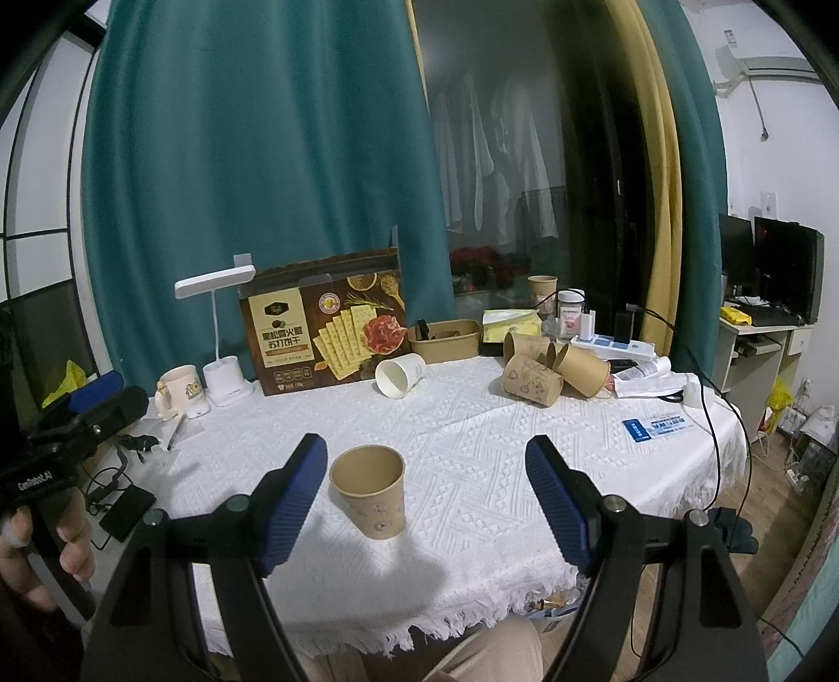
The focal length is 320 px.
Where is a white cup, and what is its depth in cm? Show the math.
Pixel: (397, 375)
Edges: (381, 391), (415, 353)
Span in the image = sqrt((415 - 381)^2 + (391 - 353)^2) = 51 px
Real span: about 9.5 cm
Depth = focal length * real span / span in the image = 320 * 9.5 / 51 = 59.6 cm
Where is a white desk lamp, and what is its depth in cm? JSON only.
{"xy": [228, 387], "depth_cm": 62.3}
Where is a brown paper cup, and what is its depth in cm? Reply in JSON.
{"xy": [368, 475], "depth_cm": 32.1}
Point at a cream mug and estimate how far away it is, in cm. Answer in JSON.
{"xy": [179, 394], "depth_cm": 54.4}
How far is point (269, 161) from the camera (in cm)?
55.0
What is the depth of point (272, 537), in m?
0.064
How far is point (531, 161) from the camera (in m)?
1.235
